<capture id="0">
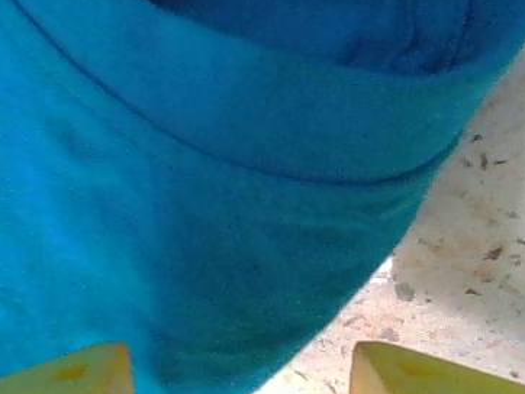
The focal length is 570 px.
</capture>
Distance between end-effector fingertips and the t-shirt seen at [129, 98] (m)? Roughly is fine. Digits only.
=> 0.05
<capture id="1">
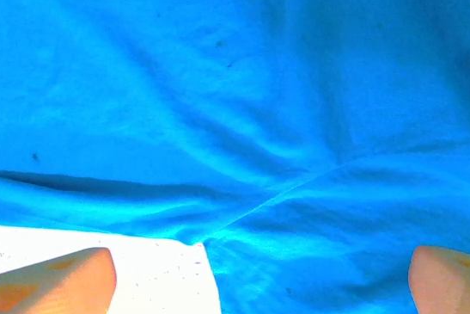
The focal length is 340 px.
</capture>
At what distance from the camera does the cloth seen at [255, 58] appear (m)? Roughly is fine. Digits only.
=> 0.18
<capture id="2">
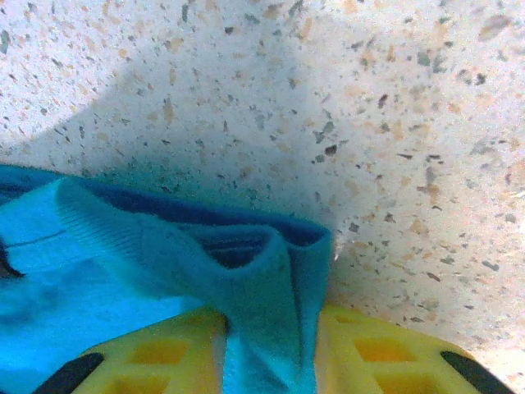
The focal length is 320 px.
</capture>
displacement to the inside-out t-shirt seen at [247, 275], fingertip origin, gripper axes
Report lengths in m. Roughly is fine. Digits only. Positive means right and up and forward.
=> 0.00, 0.03, -0.02
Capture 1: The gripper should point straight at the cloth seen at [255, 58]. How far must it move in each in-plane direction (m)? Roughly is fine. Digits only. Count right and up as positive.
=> 0.00, 0.03
